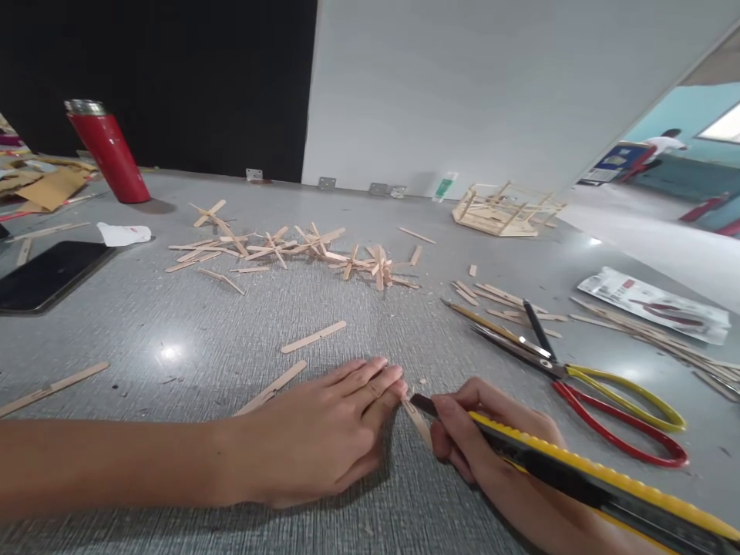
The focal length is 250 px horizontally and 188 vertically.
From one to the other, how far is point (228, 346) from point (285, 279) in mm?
151

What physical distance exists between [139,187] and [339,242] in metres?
0.445

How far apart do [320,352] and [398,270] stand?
0.783 feet

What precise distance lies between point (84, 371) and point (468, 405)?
1.121ft

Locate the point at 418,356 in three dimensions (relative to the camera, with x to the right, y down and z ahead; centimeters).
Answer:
(5.3, 12.0, 30.9)

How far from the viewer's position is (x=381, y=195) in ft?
2.516

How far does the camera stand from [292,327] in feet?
0.954

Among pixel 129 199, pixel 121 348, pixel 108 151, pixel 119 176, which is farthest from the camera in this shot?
pixel 129 199

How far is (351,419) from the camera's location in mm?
188

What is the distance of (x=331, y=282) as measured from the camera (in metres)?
0.379

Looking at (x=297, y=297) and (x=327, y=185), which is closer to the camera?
(x=297, y=297)

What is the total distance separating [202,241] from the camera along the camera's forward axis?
0.383 m

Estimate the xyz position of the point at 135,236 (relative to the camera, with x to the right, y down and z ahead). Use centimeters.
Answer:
(-37.8, -8.8, 33.3)

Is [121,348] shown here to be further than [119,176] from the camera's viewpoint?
No

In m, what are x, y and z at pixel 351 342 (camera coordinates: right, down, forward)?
(-0.023, 0.101, 0.298)

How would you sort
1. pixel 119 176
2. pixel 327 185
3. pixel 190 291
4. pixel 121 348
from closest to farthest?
pixel 121 348, pixel 190 291, pixel 119 176, pixel 327 185

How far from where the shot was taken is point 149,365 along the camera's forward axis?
20.7 cm

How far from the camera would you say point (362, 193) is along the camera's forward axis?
75.6 centimetres

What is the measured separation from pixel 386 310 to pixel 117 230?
0.444 m

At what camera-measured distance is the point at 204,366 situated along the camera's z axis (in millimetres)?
222

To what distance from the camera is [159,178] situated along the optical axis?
547 millimetres

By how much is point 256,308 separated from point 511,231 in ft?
2.086

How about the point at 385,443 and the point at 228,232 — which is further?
the point at 228,232
